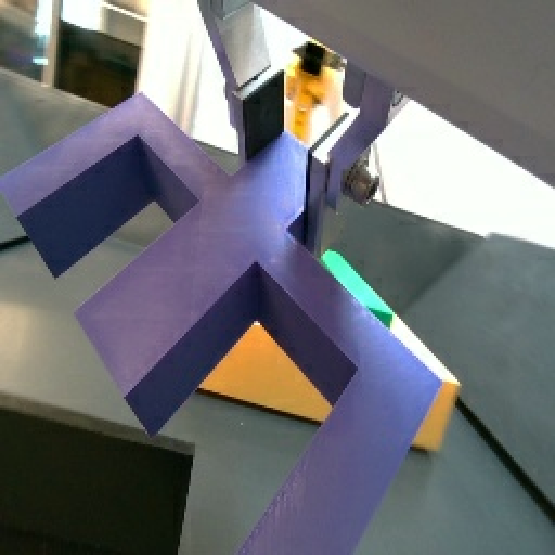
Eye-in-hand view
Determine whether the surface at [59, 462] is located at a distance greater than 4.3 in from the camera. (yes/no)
yes
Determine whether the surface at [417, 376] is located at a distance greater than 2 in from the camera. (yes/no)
yes
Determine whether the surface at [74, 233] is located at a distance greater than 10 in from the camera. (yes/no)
no
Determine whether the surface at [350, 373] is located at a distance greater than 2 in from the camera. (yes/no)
yes
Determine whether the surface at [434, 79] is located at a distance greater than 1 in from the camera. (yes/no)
yes
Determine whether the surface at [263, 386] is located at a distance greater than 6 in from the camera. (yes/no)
yes
